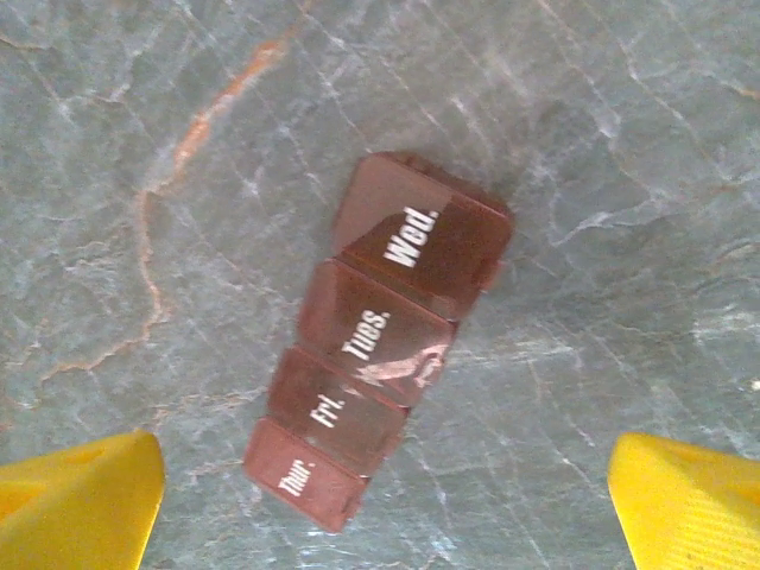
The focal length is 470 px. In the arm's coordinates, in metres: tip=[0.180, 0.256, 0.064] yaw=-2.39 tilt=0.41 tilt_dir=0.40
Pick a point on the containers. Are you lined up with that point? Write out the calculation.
Containers: pixel (378, 339)
Where the gripper would land: (430, 383)
Error right in the picture ≈ -0.015 m
Error up in the picture ≈ 0.011 m
Picture right, in the arm's axes = (cos(yaw), sin(yaw)) = (cos(-2.39), sin(-2.39)) = (-0.731, -0.683)
Picture up, in the arm's axes = (-sin(yaw), cos(yaw)) = (0.683, -0.731)
Move = error right * picture right + error up * picture up = -0.015 * (-0.731, -0.683) + 0.011 * (0.683, -0.731) = (0.018, 0.002) m
New position = tip + move = (0.180, 0.256) + (0.018, 0.002) = (0.198, 0.258) m
Distance to move = sqrt(0.018^2 + 0.002^2) = 0.018 m
Lined up (within 0.02 m)? 0.018 < 0.02, so yes
